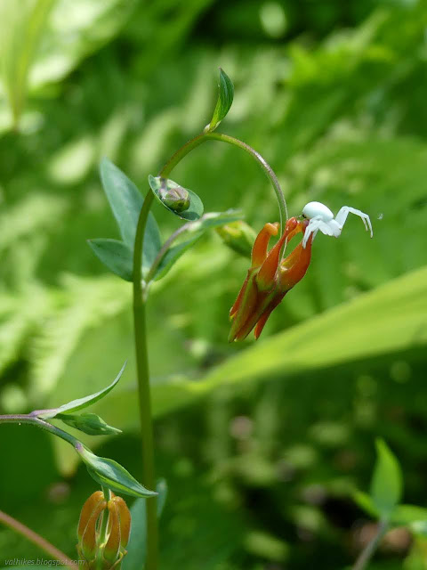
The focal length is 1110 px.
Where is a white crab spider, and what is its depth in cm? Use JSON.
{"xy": [328, 220], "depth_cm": 18.7}
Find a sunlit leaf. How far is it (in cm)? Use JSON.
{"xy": [80, 401], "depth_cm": 19.1}
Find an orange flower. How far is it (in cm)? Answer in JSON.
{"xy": [269, 278], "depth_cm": 19.6}
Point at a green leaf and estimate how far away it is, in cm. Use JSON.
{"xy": [129, 209], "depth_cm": 22.7}
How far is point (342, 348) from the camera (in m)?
0.336
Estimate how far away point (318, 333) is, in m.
0.317
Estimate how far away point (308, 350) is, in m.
0.330
